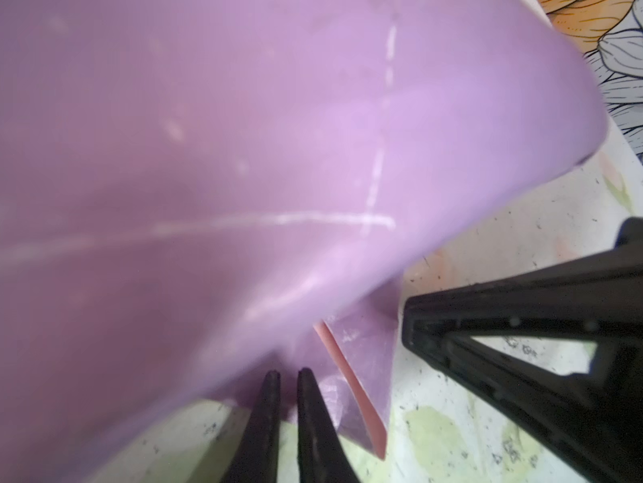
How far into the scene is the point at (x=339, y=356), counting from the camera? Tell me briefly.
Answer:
I'd say 11.4 cm.
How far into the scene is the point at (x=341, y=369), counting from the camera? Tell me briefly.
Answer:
I'd say 11.3 cm.
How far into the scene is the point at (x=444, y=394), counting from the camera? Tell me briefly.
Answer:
I'd say 13.9 cm.
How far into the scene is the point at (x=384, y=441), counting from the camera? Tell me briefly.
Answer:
I'd say 11.6 cm.
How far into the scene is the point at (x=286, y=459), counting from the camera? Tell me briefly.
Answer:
I'd say 9.6 cm.
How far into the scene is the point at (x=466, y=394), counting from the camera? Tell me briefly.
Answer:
I'd say 14.6 cm.
